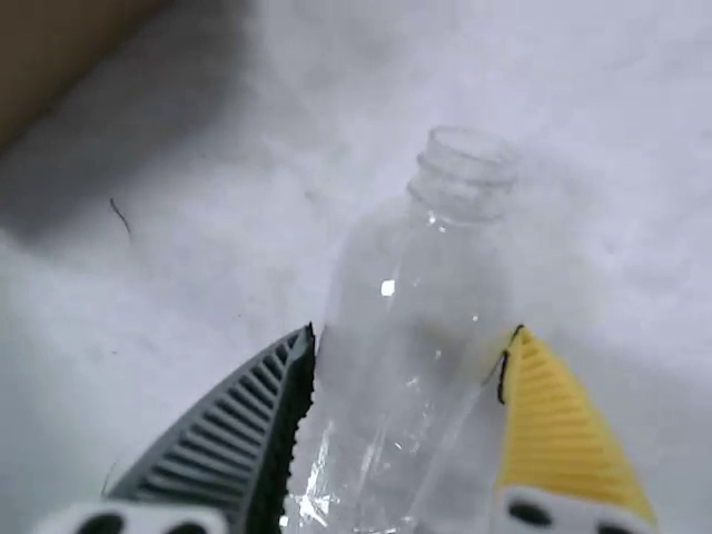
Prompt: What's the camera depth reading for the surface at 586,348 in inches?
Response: 5.3

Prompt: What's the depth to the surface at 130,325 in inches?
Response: 7.6

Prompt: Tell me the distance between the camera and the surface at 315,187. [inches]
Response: 5.6

